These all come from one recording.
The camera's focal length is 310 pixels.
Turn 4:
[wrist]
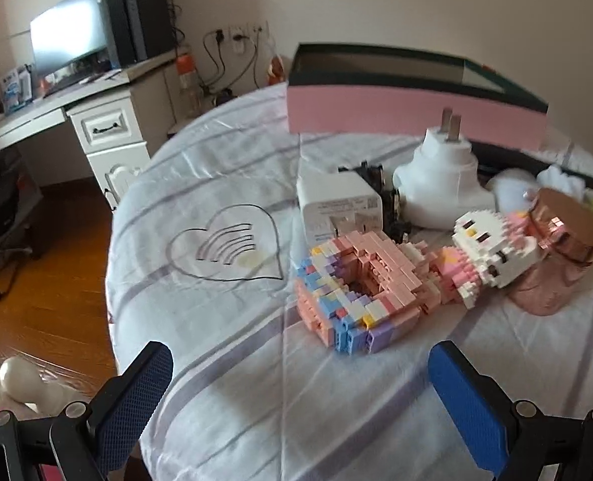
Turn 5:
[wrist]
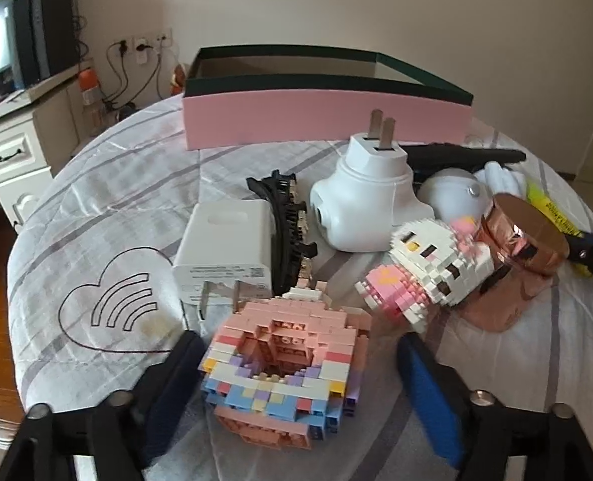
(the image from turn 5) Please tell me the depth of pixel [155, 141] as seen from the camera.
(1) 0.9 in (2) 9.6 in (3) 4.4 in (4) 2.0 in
(2) 9.6 in
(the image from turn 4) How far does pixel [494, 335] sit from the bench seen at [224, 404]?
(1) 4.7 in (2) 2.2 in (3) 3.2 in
(1) 4.7 in
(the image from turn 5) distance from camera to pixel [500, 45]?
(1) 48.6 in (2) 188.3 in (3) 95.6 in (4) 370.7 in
(1) 48.6 in
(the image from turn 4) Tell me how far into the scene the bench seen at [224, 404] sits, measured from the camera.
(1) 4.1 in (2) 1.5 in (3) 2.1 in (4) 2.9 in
(1) 4.1 in
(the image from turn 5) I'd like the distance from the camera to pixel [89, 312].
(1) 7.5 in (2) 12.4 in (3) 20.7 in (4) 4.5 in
(4) 4.5 in
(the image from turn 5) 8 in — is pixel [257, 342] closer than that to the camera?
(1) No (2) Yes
(2) Yes
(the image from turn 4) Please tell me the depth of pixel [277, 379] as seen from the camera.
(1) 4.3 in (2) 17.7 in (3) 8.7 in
(1) 4.3 in
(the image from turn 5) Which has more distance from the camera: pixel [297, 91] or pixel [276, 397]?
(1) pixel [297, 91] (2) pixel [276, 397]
(1) pixel [297, 91]
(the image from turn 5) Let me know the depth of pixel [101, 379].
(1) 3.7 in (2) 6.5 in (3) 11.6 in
(1) 3.7 in
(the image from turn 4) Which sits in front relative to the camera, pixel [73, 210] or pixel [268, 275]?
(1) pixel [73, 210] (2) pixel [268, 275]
(2) pixel [268, 275]
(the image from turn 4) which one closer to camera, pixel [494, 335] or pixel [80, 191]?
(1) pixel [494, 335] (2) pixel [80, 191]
(1) pixel [494, 335]
